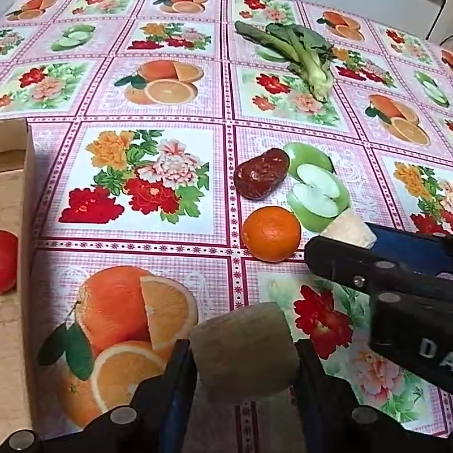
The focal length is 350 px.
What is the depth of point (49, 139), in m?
0.227
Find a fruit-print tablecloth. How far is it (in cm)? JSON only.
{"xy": [142, 184], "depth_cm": 21.7}
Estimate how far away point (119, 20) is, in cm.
36.2
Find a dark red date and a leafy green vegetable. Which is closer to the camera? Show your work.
Dark red date: at (260, 172), depth ≈ 20.8 cm
Leafy green vegetable: at (294, 51), depth ≈ 33.6 cm
Compare the depths: 20.8 < 33.6
Closer to the camera: dark red date
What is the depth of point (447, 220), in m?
0.258
